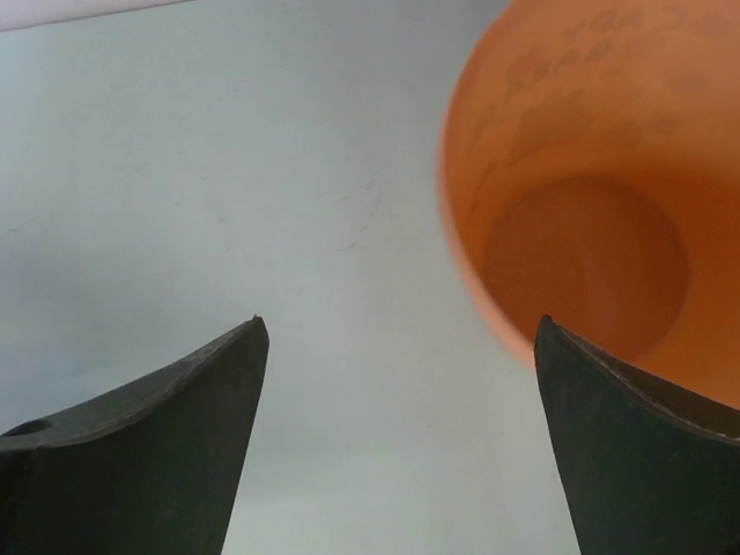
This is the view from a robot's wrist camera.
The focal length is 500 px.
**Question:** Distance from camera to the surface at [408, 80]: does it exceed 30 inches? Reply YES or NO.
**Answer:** NO.

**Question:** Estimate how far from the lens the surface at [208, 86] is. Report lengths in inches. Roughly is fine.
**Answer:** Approx. 22 inches.

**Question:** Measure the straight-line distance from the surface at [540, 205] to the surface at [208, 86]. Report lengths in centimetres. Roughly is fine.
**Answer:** Approx. 37 centimetres.

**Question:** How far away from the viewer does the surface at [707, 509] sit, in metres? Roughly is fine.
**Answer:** Approx. 0.06 metres.

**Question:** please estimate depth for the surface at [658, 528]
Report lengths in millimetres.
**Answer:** Approx. 76 millimetres.

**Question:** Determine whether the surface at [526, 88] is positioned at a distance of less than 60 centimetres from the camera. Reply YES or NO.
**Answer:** YES.

